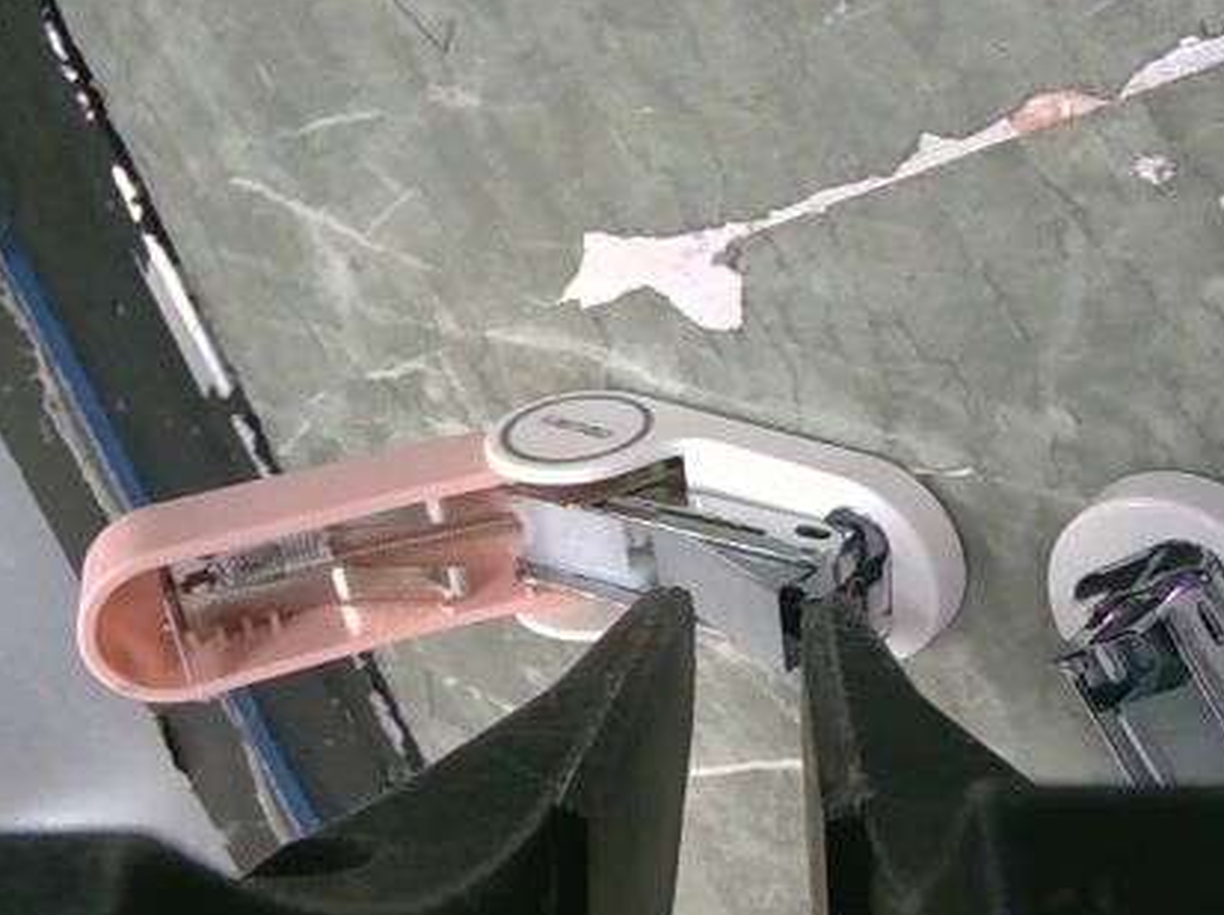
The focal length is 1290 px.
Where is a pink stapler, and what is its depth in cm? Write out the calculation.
Location: (620, 493)
Endpoints: (86, 563), (947, 516)
Size in pixels = sqrt((947 - 86)**2 + (563 - 516)**2) = 862 px
Physical size ~ 10.8 cm
Distance from the camera = focal length * physical size / size in pixels = 1290 * 10.8 / 862 = 16.2 cm
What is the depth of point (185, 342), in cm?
26.0
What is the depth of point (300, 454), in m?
0.25
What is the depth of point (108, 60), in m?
0.24
